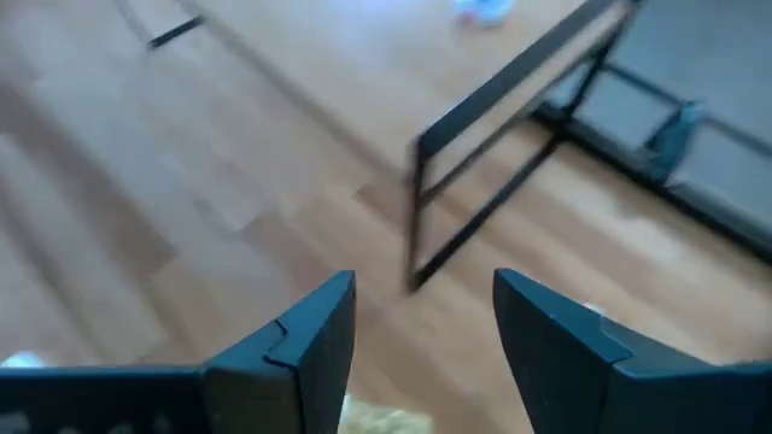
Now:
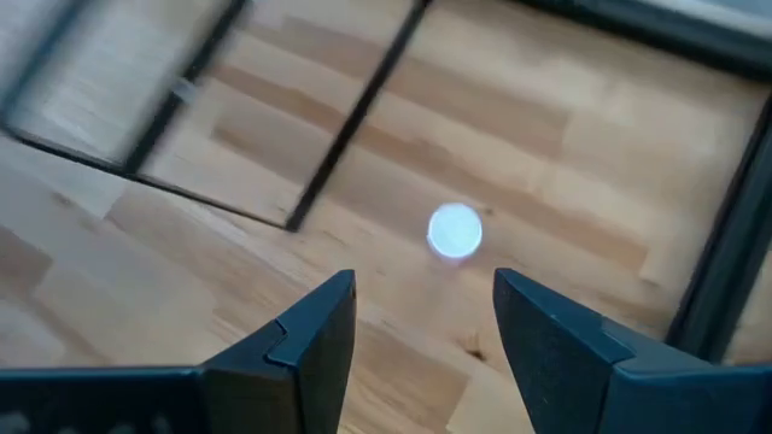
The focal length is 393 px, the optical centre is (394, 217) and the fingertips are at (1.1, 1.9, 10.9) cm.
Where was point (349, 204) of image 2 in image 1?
[464, 284]
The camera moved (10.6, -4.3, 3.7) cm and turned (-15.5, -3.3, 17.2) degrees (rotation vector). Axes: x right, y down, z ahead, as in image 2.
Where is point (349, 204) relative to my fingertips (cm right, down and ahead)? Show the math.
In image 1: (464, 284)
Lens distortion: small
Without the rotation = (464, 284) rotated by (15.5, 3.3, -17.2) degrees = (488, 151)
Disparity in x = 488 - 349 = 139 px
Pixels from centre = 488 - 394 = 94 px
Depth = (focal length * move right - pixels from centre * move ahead) / disparity = (393 * 10.6 - 94 * 3.7) / 139 = (4165.8 - 347.8) / 139 = 3818 / 139 = 27.5 cm
Right of the camera = (x - centre x) * depth / focal length = (349 - 394) * 27.5 / 393 = -3.1 cm
Down from the camera = (y - centre y) * depth / focal length = (204 - 217) * 27.5 / 393 = -0.9 cm
Offset = (right, down, depth) - fingertips = (-3.1, -0.9, 27.5) - (1.1, 1.9, 10.9) = (-4.2, -2.8, 16.6) cm
Between the fingers? no
